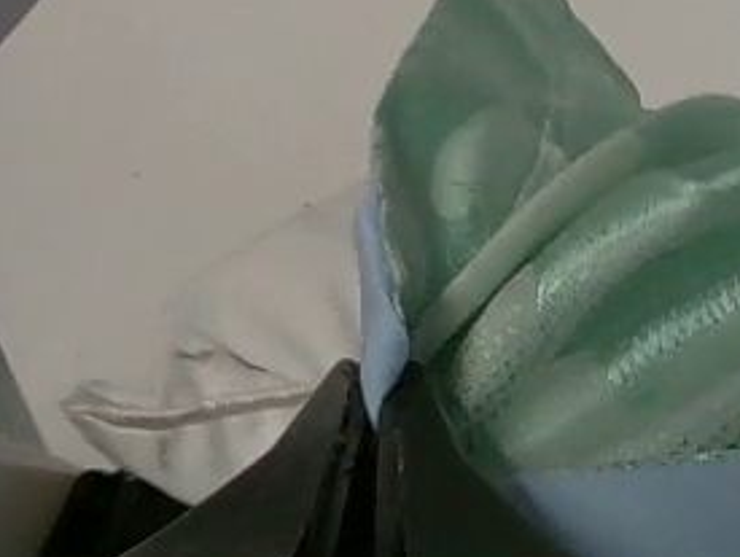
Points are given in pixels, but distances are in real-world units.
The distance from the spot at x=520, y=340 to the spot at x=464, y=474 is 5.7 cm.
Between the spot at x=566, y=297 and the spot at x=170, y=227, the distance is 43.8 cm.
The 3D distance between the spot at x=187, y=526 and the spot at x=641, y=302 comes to 9.3 cm.
